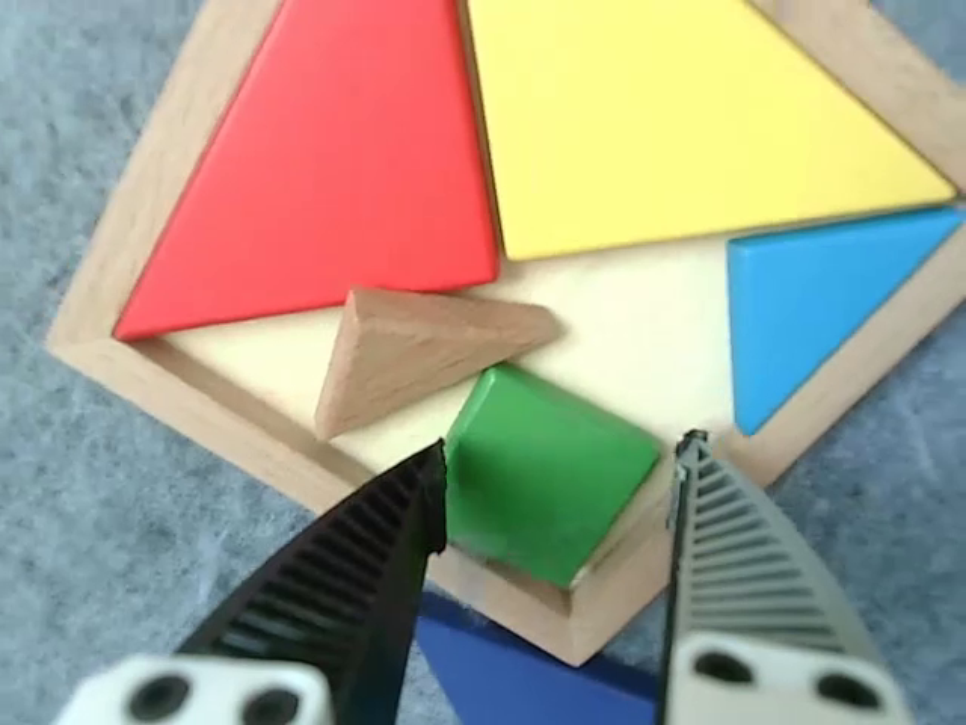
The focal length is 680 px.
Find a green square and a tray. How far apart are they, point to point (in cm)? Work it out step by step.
Green square: pixel (536, 484), depth ≈ 12.8 cm
Tray: pixel (113, 345), depth ≈ 12.1 cm
Difference across the image ≈ 7.9 cm
Depth difference = 12.8 − 12.1 = 0.7 cm
Total distance = √(difference across the image² + depth difference²) = √(7.9² + 0.7²) = 7.9 cm
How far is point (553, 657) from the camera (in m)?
0.146
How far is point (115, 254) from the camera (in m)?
0.115
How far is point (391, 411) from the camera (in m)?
0.123
